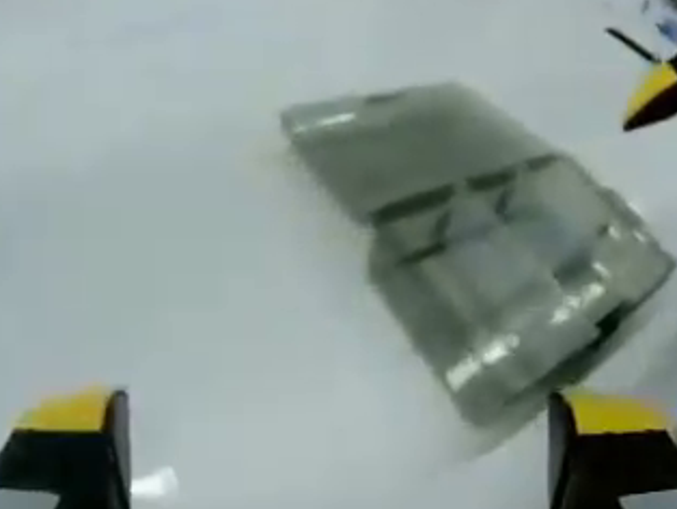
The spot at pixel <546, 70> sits 483 mm from the camera.
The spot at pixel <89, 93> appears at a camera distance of 347 mm.
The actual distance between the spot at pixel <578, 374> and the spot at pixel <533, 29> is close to 550 mm.
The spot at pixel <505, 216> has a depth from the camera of 290 mm.
